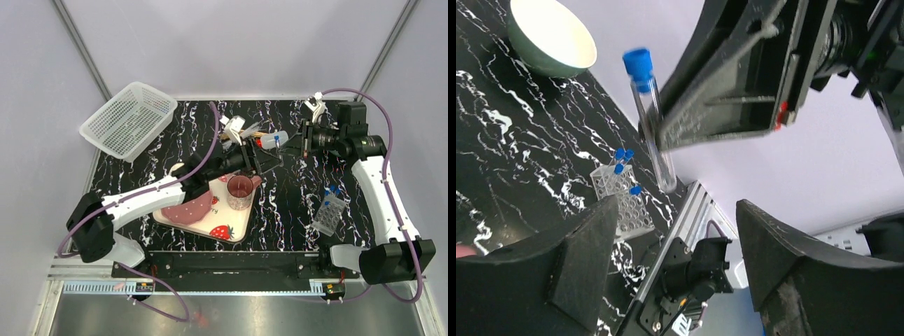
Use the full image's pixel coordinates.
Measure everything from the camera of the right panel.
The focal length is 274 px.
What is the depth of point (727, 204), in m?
0.79
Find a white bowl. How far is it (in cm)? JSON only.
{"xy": [551, 34], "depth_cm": 51.1}
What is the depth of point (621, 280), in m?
0.45
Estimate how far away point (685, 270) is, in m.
0.47
